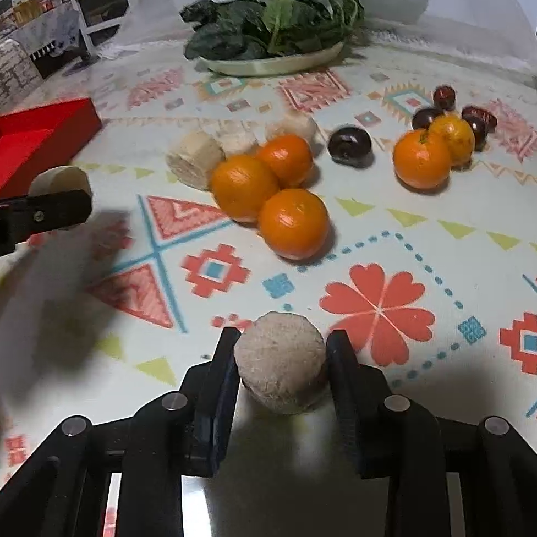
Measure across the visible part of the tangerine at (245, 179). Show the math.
Actual size ≈ 3.3 cm
Opposite edges: (223, 210), (260, 160)
Apparent size = √((260 - 223)² + (210 - 160)²) = 62 px
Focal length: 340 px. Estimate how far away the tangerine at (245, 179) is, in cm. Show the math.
Distance from the camera = focal length · actual size / apparent size = 340 · 3.3 / 62 = 18.1 cm
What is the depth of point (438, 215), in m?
0.181
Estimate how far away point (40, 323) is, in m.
0.161
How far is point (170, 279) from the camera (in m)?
0.172
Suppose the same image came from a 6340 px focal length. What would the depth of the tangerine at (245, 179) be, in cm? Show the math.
Distance from the camera = focal length · actual size / apparent size = 6340 · 3.3 / 62 = 337.5 cm
